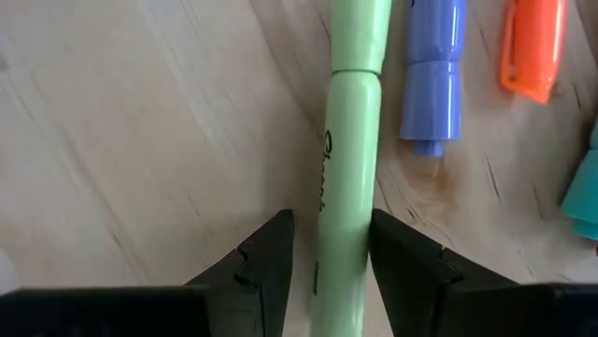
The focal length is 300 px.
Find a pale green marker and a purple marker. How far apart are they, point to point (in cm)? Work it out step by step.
Pale green marker: pixel (360, 15), depth ≈ 8.0 cm
Purple marker: pixel (431, 126), depth ≈ 8.4 cm
Offset in the image plane ≈ 3.5 cm
Depth offset = 8.4 - 8.0 = 0.4 cm
Total distance = √(offset in the image plane² + depth offset²) = √(3.5² + 0.4²) = 3.5 cm
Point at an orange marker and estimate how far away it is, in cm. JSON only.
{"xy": [534, 26], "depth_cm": 8.6}
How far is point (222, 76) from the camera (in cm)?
9.3
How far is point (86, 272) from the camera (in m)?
0.103
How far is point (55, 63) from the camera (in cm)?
9.3
